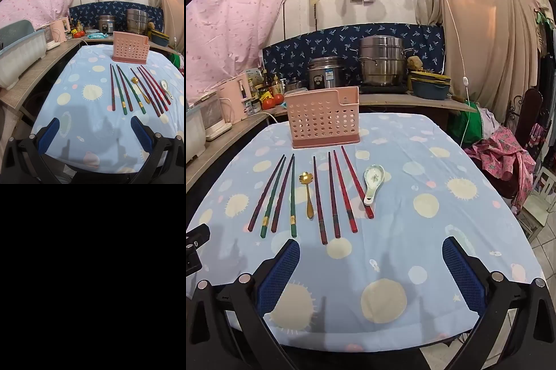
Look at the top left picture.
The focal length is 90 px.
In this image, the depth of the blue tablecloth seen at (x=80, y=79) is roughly 32.0 centimeters.
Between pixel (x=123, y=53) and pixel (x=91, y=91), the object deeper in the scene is pixel (x=123, y=53).
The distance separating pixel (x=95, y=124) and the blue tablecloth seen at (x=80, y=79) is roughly 18.2 centimeters.
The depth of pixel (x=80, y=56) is 45.9 centimeters.
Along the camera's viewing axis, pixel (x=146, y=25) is 63.0 centimeters out.
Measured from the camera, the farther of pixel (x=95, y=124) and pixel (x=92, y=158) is pixel (x=95, y=124).
